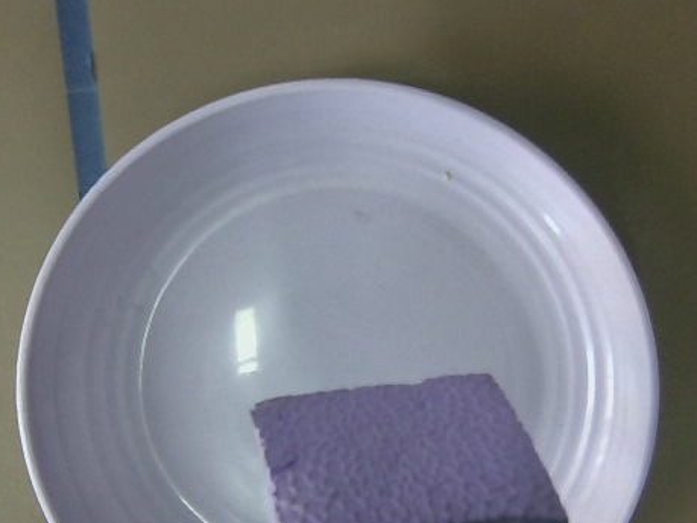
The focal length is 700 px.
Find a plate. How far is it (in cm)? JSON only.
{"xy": [316, 234], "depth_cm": 23.0}
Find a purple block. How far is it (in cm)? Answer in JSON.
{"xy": [421, 516], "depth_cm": 13.2}
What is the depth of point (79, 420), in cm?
22.7
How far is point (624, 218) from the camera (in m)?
0.233
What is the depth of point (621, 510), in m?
0.224
